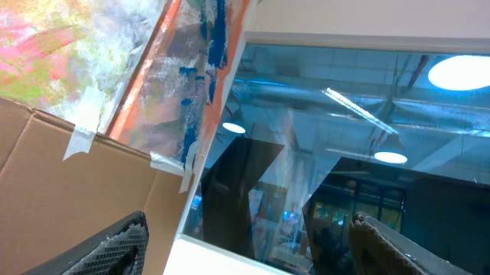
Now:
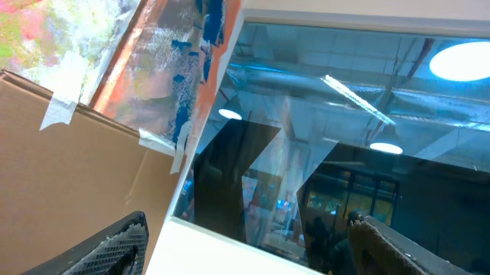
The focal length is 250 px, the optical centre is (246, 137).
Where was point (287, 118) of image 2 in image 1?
[290, 129]
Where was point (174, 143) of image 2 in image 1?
[183, 164]
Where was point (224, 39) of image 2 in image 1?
[228, 61]
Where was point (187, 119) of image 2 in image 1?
[195, 139]
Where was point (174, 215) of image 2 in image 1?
[183, 232]
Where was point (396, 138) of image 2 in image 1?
[400, 147]
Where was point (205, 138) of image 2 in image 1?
[212, 156]
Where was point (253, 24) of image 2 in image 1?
[254, 45]
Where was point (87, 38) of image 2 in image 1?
[104, 73]
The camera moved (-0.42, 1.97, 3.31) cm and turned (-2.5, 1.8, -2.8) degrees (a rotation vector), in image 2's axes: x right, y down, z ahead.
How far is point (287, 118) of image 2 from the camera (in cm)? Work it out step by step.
Same point in image 1: (290, 129)
Lens distortion: small
Without the rotation = (290, 129) rotated by (2.5, -1.8, 2.8) degrees = (283, 120)
Disparity in x = 283 − 287 = -4 px, too small to triangulate
Depth by eye ≈ 91.9 cm
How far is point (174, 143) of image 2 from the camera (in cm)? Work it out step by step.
Same point in image 1: (183, 164)
Lens distortion: small
Without the rotation = (183, 164) rotated by (2.5, -1.8, 2.8) degrees = (174, 150)
Disparity in y = 150 − 143 = 7 px, too small to triangulate
Depth by eye ≈ 84.2 cm
